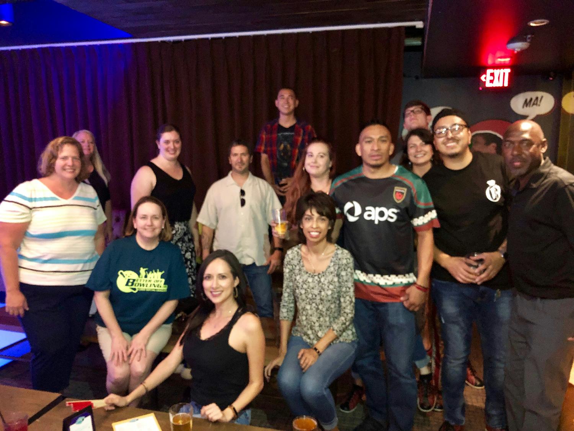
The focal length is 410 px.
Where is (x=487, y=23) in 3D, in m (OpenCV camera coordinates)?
(1.35, -1.29, 2.78)

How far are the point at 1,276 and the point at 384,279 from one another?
14.0 ft

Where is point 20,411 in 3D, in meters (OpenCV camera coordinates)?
(-0.91, 0.67, 1.41)

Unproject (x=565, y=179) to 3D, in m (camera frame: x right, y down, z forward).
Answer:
(1.24, -0.16, 1.84)

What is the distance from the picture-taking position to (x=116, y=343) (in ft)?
7.19

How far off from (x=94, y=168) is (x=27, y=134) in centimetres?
246

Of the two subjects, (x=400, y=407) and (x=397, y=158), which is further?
(x=397, y=158)

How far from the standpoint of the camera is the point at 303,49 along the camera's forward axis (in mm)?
4039

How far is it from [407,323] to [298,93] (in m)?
2.75

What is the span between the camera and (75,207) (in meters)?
2.30

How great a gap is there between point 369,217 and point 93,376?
2406 mm

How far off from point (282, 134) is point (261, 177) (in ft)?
2.69

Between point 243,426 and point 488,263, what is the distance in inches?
55.3

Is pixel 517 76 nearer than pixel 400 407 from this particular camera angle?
No

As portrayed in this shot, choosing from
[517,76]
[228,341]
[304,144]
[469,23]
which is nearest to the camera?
[228,341]

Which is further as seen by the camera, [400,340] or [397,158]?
[397,158]

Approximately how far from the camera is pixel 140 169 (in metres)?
2.77

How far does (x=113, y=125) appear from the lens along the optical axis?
15.3 feet

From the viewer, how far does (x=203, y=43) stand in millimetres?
4309

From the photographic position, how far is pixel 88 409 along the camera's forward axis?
49.6 inches

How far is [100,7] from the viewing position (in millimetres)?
3326

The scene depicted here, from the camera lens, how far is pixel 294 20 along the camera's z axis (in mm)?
3752

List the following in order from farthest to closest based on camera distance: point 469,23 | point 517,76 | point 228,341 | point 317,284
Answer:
point 517,76
point 469,23
point 317,284
point 228,341
